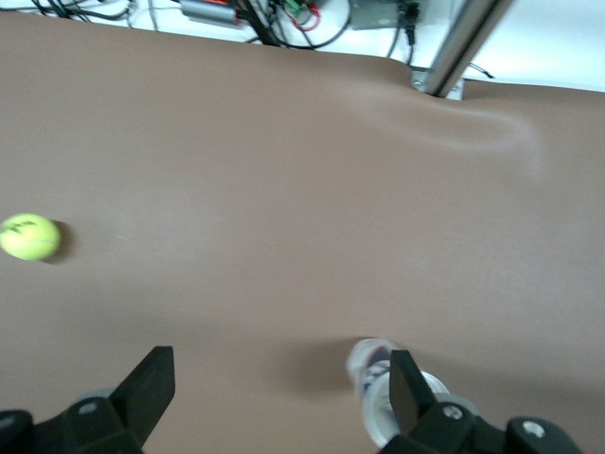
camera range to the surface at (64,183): 587 millimeters
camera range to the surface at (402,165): 571 millimeters
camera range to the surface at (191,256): 563 millimeters
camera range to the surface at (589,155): 564 millimeters
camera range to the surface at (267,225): 565 millimeters
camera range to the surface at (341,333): 540 millimeters
